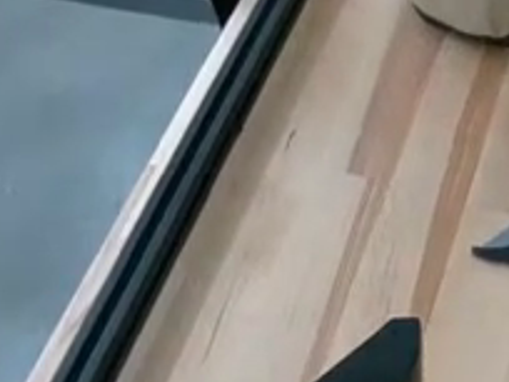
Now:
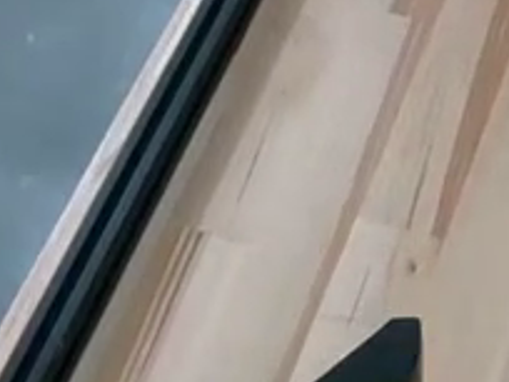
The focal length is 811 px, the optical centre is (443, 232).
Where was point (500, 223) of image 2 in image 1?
[458, 376]
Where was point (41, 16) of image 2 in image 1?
[7, 160]
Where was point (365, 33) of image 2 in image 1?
[324, 194]
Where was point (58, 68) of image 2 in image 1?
[23, 211]
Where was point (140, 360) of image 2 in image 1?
out of view
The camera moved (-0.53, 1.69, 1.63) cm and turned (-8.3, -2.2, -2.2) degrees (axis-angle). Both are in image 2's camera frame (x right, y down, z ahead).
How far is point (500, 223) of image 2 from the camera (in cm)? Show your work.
In image 1: (458, 376)
Lens distortion: small
Without the rotation = (458, 376) rotated by (8.3, 2.2, 2.2) degrees = (486, 258)
Disparity in y = 258 - 223 = 35 px
Pixels from centre = 258 - 232 = 26 px
Depth = (focal length * move down - pixels from centre * move ahead) / disparity = (811 * 1.69 - 26 * 1.63) / 35 = (1370.59 - 42.38) / 35 = 1328.21 / 35 = 37.9 cm
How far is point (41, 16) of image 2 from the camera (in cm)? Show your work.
In image 1: (7, 160)
Lens distortion: small
Without the rotation = (7, 160) rotated by (8.3, 2.2, 2.2) degrees = (41, 25)
Disparity in y = 25 - 16 = 9 px, too small to triangulate
Depth ~ 154.1 cm
